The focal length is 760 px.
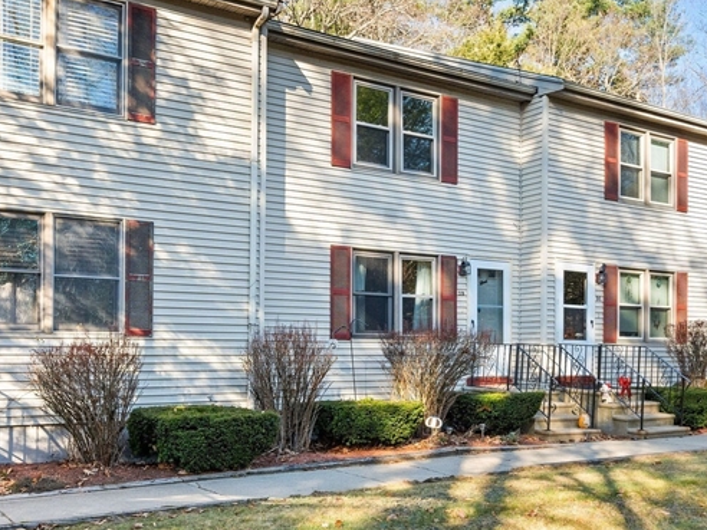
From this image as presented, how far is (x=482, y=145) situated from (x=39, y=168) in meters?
6.98

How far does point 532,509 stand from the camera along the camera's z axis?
5996 millimetres

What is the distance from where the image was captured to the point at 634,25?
30706mm

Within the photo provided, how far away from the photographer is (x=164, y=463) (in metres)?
8.02

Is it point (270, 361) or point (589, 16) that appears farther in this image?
point (589, 16)

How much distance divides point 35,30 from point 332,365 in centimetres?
542

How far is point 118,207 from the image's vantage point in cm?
922

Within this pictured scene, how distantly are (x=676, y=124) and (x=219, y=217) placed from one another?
30.9 feet

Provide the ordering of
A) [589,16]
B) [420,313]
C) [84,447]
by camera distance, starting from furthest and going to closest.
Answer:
1. [589,16]
2. [420,313]
3. [84,447]

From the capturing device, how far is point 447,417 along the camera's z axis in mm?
10534

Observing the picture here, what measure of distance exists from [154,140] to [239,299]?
2.22 metres

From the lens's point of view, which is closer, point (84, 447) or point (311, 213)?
point (84, 447)

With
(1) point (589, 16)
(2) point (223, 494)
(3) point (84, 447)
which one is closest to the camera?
(2) point (223, 494)

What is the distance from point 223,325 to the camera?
9747 mm

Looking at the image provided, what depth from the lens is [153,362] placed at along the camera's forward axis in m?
9.25

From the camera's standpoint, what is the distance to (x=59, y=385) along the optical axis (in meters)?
7.80

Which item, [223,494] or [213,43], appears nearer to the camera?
[223,494]

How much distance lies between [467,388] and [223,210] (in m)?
4.59

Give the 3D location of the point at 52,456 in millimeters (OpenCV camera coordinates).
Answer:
(-3357, 2150, 8598)

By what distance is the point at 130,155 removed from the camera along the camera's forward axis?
30.6 feet

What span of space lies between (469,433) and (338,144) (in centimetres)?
457

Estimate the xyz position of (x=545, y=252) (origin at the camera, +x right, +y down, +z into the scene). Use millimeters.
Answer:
(3239, -209, 12602)

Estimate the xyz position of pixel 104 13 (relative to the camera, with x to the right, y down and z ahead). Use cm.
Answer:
(-294, -297, 932)
